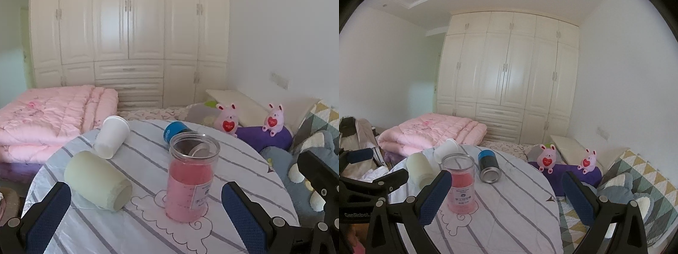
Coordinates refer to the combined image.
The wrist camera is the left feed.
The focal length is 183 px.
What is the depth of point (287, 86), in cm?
103.2
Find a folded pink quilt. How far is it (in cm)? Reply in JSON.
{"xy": [45, 122], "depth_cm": 92.3}
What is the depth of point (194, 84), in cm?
209.7
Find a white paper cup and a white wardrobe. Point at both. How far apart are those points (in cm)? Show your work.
White paper cup: pixel (111, 141), depth ≈ 40.0 cm
White wardrobe: pixel (128, 19), depth ≈ 171.2 cm
Offset in the image plane ≈ 124.3 cm
Depth offset = 171.2 - 40.0 = 131.2 cm
Distance = sqrt(offset in the image plane^2 + depth offset^2) = sqrt(124.3^2 + 131.2^2) = 180.7 cm
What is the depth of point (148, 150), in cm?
44.4
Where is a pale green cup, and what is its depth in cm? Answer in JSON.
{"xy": [97, 180], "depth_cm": 27.1}
